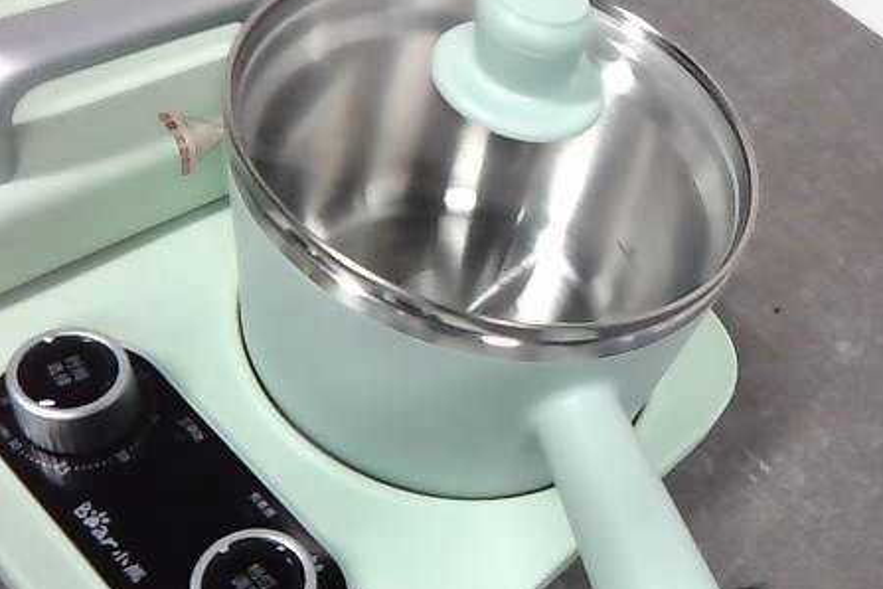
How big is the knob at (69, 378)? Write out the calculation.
Physical span: about 3.7 cm
Edges: (58, 331), (88, 452)
Apparent span = sqrt((88 - 58)^2 + (452 - 331)^2) = 125 px
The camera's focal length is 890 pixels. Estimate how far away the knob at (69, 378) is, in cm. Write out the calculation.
Distance = focal length * physical span / apparent span = 890 * 3.7 / 125 = 26.3 cm
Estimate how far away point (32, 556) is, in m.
0.248
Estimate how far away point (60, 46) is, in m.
0.262
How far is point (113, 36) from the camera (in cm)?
27.1
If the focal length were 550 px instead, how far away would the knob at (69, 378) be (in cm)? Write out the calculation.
Distance = focal length * physical span / apparent span = 550 * 3.7 / 125 = 16.3 cm
